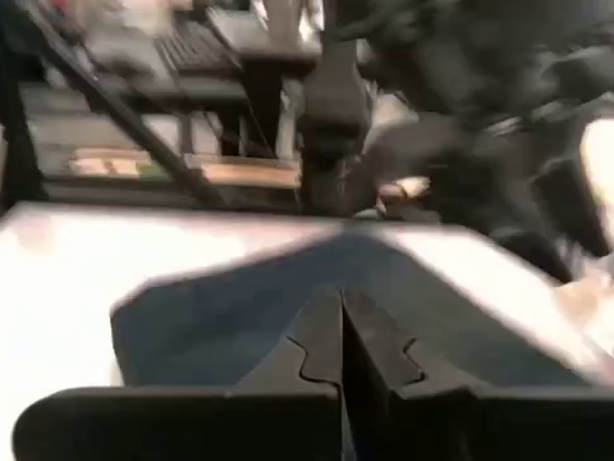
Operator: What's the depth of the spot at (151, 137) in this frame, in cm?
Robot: 47.2 centimetres
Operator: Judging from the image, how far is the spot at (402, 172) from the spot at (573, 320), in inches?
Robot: 12.8 inches
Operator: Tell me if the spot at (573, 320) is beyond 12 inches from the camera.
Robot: yep
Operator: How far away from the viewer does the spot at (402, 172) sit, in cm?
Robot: 20.7 centimetres
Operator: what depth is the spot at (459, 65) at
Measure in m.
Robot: 0.208 metres
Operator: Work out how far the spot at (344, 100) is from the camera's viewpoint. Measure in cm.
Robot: 45.6 centimetres
